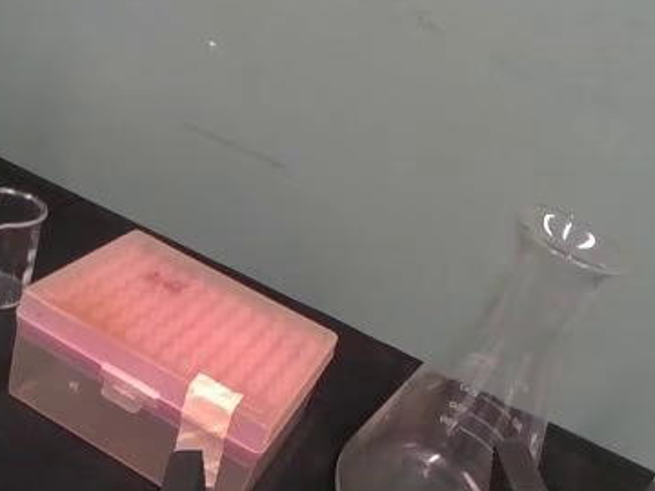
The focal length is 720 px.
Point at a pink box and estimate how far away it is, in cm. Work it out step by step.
Pixel: (137, 319)
Edge pixels: (36, 284), (287, 433)
Span in the image = √((287 − 36)² + (433 − 284)²) = 292 px
Real span ≈ 11.6 cm
Distance from the camera = focal length × real span ÷ span in the image = 720 × 11.6 ÷ 292 = 28.6 cm
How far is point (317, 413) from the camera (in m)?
0.361
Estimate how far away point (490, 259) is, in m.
0.670
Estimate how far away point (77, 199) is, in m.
0.470
